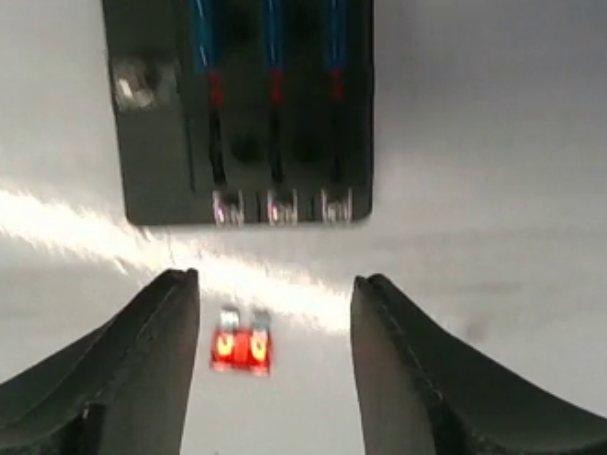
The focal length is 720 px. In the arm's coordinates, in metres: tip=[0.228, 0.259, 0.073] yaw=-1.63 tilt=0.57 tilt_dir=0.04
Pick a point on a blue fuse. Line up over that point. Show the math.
Blue fuse: pixel (202, 17)
Spot straight below the gripper: (278, 210)
Offset right in the picture ≈ -0.016 m
Offset up in the picture ≈ 0.051 m
Picture right, in the arm's axes = (cos(yaw), sin(yaw)) = (cos(-1.63), sin(-1.63)) = (-0.059, -0.998)
Picture up, in the arm's axes = (-sin(yaw), cos(yaw)) = (0.998, -0.059)
Move = offset right × picture right + offset up × picture up = -0.016 × (-0.059, -0.998) + 0.051 × (0.998, -0.059) = (0.052, 0.013) m
Goal = tip + move = (0.228, 0.259) + (0.052, 0.013) = (0.280, 0.272) m
Distance to move = √(0.052² + 0.013²) = 0.054 m
Lined up before moving (within 0.02 m)? 0.054 ≥ 0.02, so no
